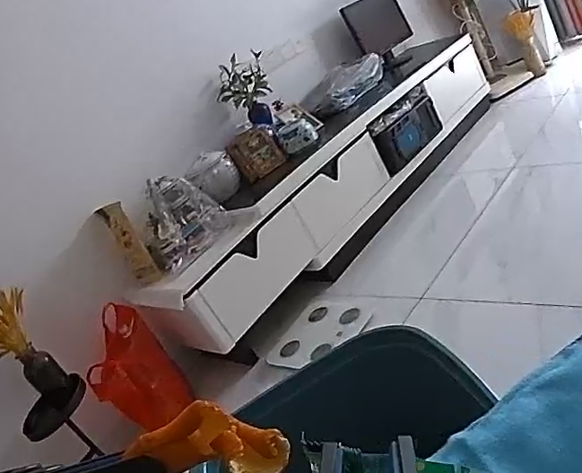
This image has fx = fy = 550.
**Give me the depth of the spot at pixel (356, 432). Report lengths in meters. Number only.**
0.42

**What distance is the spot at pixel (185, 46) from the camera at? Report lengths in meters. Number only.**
2.01

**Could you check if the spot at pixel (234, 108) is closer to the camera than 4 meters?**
yes

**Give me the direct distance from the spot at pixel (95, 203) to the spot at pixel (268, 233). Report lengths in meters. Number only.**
0.59

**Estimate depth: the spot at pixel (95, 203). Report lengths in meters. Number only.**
1.77

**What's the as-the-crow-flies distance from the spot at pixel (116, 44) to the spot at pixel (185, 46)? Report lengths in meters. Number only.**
0.28

